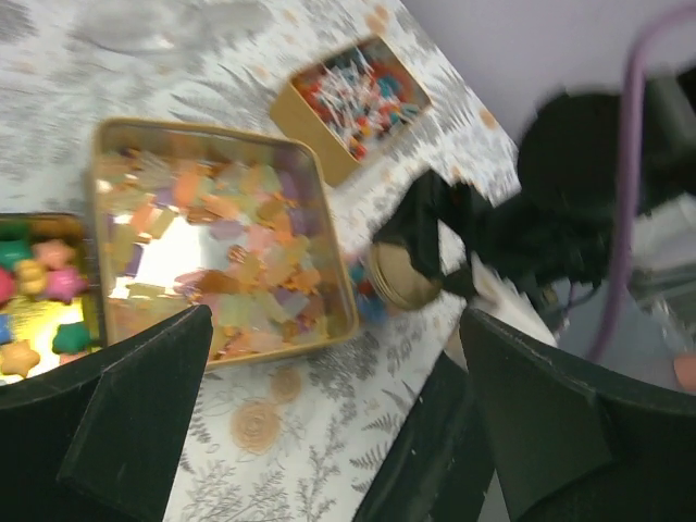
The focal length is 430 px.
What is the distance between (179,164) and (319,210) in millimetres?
125

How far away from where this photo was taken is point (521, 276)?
0.287m

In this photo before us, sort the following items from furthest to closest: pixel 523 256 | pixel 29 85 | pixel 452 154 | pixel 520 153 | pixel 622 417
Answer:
pixel 452 154, pixel 29 85, pixel 523 256, pixel 520 153, pixel 622 417

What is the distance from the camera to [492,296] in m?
0.275

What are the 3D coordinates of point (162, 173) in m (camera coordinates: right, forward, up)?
(-0.144, 0.346, 0.075)

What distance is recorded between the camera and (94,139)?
28.5cm

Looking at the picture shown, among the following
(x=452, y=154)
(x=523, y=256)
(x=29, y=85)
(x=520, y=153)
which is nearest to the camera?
(x=520, y=153)

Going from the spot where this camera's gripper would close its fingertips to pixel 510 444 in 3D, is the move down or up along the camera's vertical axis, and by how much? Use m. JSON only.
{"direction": "down", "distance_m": 0.027}

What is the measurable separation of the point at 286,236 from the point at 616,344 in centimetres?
59.6

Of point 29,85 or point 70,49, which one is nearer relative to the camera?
point 29,85

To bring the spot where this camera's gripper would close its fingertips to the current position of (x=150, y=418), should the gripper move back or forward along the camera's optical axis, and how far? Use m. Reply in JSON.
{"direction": "back", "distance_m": 0.046}

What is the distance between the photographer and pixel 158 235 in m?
0.335

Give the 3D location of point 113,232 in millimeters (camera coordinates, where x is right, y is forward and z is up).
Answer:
(-166, 312, 24)

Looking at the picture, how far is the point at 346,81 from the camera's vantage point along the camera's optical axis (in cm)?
50.7

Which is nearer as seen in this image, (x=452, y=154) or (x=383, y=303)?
(x=383, y=303)

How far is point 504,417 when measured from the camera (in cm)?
11.2

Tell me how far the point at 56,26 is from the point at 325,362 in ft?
1.212

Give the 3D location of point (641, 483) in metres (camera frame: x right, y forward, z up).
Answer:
(0.044, 0.062, -0.032)

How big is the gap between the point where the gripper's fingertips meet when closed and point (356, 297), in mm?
278

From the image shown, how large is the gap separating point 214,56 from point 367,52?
203mm

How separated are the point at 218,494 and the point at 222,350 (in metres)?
0.100

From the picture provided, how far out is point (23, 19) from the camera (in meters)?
0.344

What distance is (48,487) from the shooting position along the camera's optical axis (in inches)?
2.67

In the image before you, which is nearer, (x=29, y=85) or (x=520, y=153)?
(x=520, y=153)

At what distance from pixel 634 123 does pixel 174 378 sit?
196 mm

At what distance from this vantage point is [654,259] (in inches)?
29.78

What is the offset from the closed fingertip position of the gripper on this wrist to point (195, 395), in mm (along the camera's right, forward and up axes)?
(-45, -14, -23)
